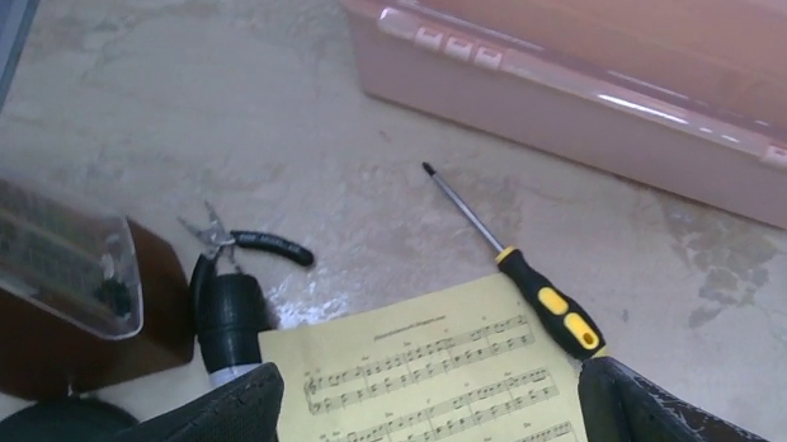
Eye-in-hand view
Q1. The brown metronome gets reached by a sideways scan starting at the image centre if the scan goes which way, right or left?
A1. left

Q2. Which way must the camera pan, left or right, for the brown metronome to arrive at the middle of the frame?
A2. left

